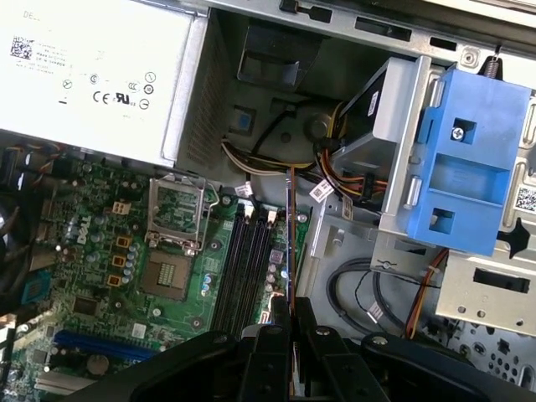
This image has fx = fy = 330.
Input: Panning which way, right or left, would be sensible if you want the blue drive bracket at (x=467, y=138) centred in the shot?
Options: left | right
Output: right
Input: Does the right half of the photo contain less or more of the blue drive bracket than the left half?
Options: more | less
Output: more
